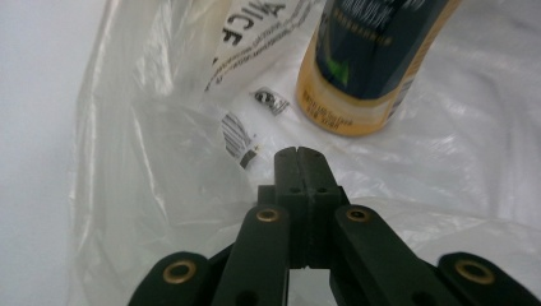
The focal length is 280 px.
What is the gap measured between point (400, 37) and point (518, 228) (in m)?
0.122

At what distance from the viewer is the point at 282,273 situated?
0.176 ft

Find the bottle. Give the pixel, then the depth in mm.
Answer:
(370,63), 123 mm

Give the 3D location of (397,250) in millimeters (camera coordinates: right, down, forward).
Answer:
(27, 20, 58)

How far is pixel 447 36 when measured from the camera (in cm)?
22.9

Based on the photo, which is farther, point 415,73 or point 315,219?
point 415,73

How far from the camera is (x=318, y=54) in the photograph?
5.48 inches

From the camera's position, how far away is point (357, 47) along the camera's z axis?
0.120 meters

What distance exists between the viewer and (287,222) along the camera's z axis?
6.9cm

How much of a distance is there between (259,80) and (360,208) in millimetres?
126

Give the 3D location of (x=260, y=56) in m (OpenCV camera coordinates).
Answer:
(-0.006, -0.063, 0.181)

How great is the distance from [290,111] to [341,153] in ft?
0.128

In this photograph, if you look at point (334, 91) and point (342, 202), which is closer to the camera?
point (342, 202)

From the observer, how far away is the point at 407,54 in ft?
0.390

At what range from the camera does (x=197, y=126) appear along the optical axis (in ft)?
0.489

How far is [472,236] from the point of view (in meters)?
0.141

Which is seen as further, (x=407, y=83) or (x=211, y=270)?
(x=407, y=83)

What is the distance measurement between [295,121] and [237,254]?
11.5 centimetres
